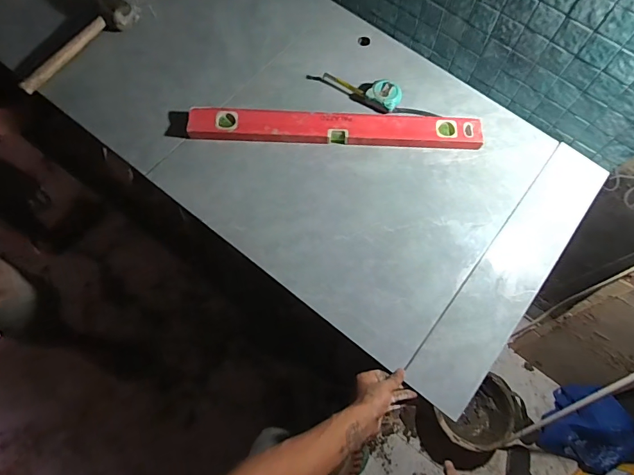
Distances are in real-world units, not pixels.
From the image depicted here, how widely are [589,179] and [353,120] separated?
19.19 inches

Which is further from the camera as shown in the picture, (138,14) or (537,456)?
(537,456)

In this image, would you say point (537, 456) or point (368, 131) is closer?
point (368, 131)

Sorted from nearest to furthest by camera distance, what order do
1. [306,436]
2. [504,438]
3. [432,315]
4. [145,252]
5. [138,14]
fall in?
1. [306,436]
2. [432,315]
3. [138,14]
4. [504,438]
5. [145,252]

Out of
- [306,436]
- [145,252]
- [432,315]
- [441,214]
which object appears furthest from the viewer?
[145,252]

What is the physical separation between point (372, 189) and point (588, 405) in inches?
45.49

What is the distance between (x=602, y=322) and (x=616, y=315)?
53 millimetres

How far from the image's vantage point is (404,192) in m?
0.77

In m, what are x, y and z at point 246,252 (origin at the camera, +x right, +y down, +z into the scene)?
(-0.126, 0.027, 0.735)

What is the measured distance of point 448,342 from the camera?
0.68m

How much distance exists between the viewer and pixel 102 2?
2.877 ft

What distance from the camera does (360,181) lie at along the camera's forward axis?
77.8cm

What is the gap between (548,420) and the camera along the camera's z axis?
1357mm

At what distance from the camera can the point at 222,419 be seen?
1.32 m

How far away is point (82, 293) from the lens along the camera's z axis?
1522 mm

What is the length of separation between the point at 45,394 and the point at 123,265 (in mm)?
471

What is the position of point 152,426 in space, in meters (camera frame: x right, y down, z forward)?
(-0.534, 0.620, 1.343)

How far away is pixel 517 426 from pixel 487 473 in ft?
0.73

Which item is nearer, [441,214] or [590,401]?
[441,214]

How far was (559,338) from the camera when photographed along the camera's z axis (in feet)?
4.21

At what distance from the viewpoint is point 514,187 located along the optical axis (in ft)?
2.52

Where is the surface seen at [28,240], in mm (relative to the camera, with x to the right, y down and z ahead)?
(-970, 10, 1430)

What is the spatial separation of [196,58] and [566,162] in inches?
31.67
